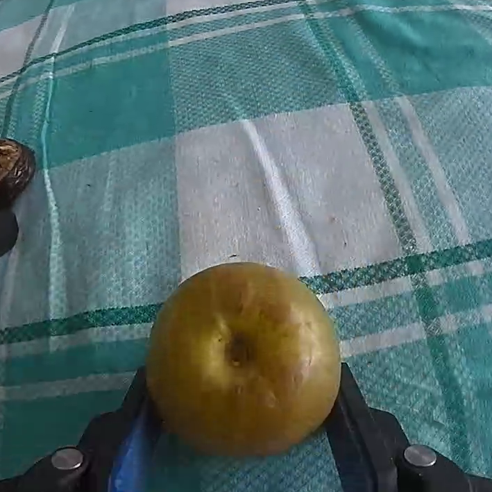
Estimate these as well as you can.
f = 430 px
pos of the apple relative to cam, x right, y down, z forward, in metres (0.001, 0.021, 0.090)
